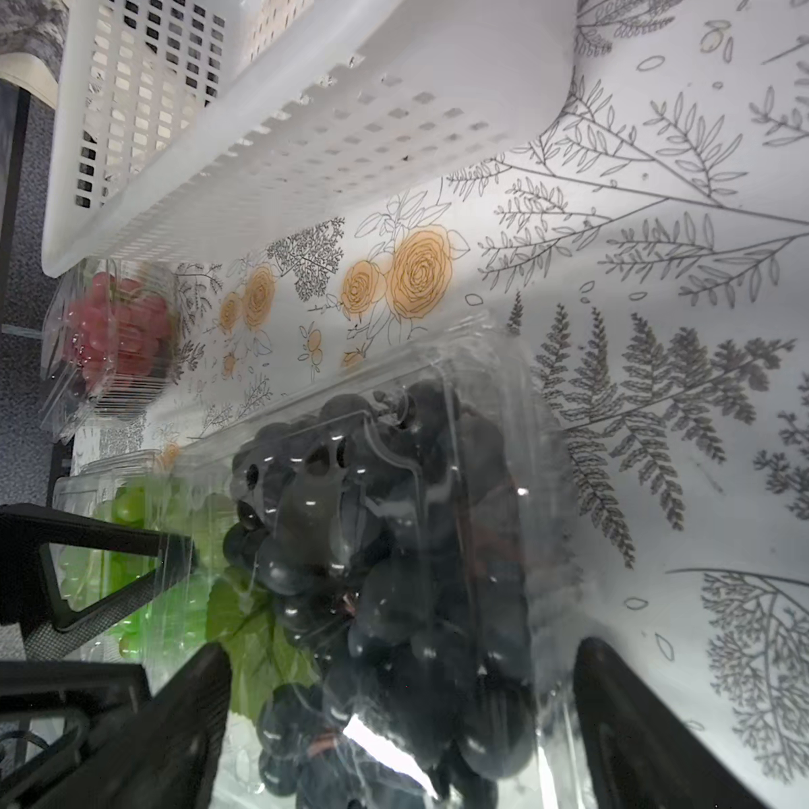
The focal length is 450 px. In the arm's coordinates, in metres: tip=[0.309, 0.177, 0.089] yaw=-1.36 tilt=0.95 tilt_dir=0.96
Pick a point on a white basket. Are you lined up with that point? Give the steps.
White basket: at (373, 94)
Going straight down, the gripper lands at: (556, 605)
Offset right in the picture ≈ -0.012 m
Offset up in the picture ≈ 0.135 m
Picture right, in the arm's axes = (cos(yaw), sin(yaw)) = (cos(-1.36), sin(-1.36)) = (0.209, -0.978)
Picture up, in the arm's axes = (-sin(yaw), cos(yaw)) = (0.978, 0.209)
Move = offset right × picture right + offset up × picture up = -0.012 × (0.209, -0.978) + 0.135 × (0.978, 0.209) = (0.130, 0.040) m
Target = tip + move = (0.309, 0.177) + (0.130, 0.040) = (0.439, 0.217) m
Distance to move = √(0.130² + 0.040²) = 0.136 m
Lined up (within 0.02 m)? 0.136 ≥ 0.02, so no
